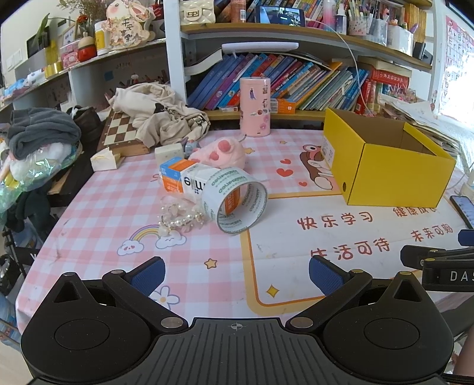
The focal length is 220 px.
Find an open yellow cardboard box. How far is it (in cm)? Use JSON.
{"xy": [385, 162], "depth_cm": 29.1}
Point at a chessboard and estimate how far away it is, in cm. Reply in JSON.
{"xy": [124, 130], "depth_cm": 51.0}
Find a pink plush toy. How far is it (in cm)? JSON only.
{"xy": [220, 154], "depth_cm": 38.2}
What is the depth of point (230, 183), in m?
0.266
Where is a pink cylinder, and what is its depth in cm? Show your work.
Location: (255, 107)
Edges: (239, 106), (271, 106)
Span in pixels = 271 - 239 = 32 px
True span ≈ 8.4 cm
Distance = focal length * true span / span in pixels = 220 * 8.4 / 32 = 57.8 cm
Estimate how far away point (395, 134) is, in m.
0.447
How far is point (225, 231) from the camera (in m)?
0.296
